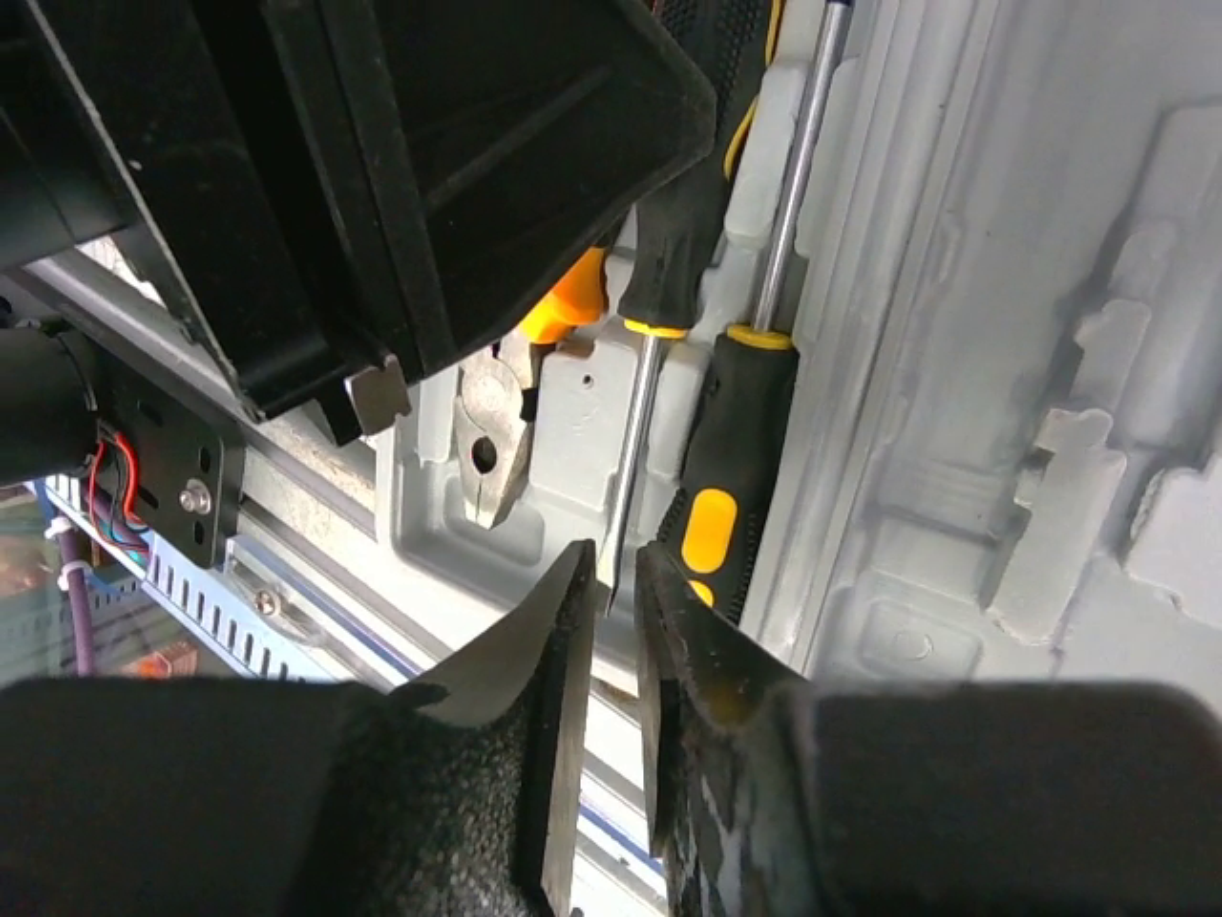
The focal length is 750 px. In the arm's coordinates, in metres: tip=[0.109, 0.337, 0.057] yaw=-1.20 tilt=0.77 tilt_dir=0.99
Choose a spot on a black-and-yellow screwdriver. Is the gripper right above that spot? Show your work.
Black-and-yellow screwdriver: at (728, 37)
Where the gripper would land: (668, 523)
Error right in the image ≈ 0.010 m
Error up in the image ≈ 0.098 m
Image right, in the arm's axes = (cos(yaw), sin(yaw)) = (cos(-1.20), sin(-1.20)) = (0.362, -0.932)
Image up, in the arm's axes = (-sin(yaw), cos(yaw)) = (0.932, 0.362)
Move = error right * image right + error up * image up = 0.010 * (0.362, -0.932) + 0.098 * (0.932, 0.362) = (0.095, 0.026) m
Target = tip + move = (0.109, 0.337) + (0.095, 0.026) = (0.204, 0.363) m
Distance to move = sqrt(0.095^2 + 0.026^2) = 0.098 m
Lined up (within 0.02 m)? 0.098 >= 0.02, so no
